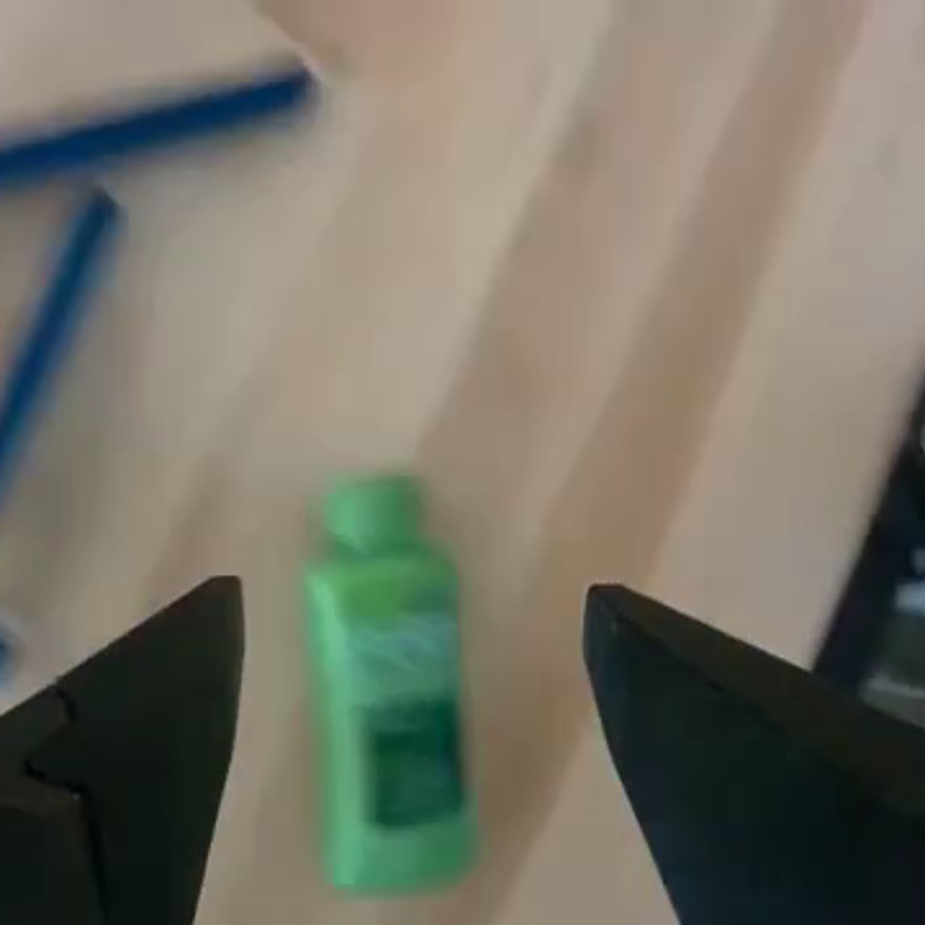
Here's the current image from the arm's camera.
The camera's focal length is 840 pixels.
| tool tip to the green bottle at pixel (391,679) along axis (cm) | 7.2 |
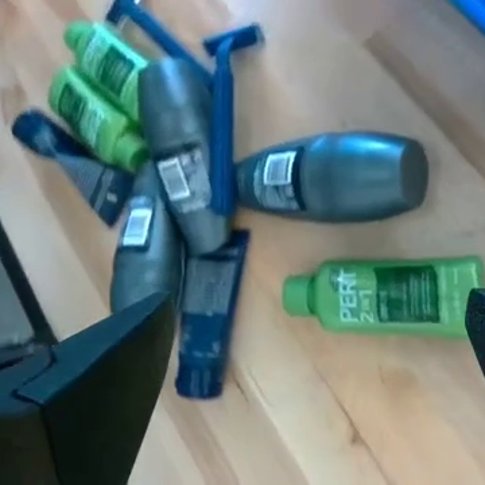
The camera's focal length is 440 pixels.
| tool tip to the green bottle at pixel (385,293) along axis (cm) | 8.8 |
